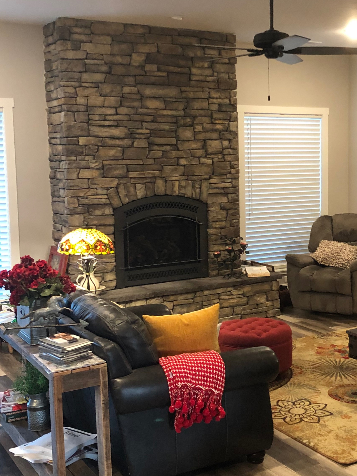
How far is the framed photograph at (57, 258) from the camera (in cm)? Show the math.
Endpoints: (52, 245), (64, 275)
Real size ≈ 31.4 cm
Size in pixels = √((64 − 52)² + (275 − 245)²) = 32 px
Focal length ≈ 620 px
Depth = focal length × real size / size in pixels = 620 × 31.4 / 32 = 608.4 cm
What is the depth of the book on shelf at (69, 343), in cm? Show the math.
Endpoints: (39, 342), (92, 343)
Real size ≈ 27.5 cm
Size in pixels = √((92 − 39)² + (343 − 342)²) = 53 px
Depth = focal length × real size / size in pixels = 620 × 27.5 / 53 = 321.7 cm
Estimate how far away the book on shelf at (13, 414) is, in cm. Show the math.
Endpoints: (1, 413), (26, 409)
Real size ≈ 16.5 cm
Size in pixels = √((26 − 1)² + (413 − 409)²) = 25 px
Depth = focal length × real size / size in pixels = 620 × 16.5 / 25 = 409.2 cm
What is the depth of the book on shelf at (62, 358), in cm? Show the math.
Endpoints: (39, 355), (91, 353)
Real size ≈ 27.0 cm
Size in pixels = √((91 − 39)² + (355 − 353)²) = 52 px
Depth = focal length × real size / size in pixels = 620 × 27.0 / 52 = 321.9 cm
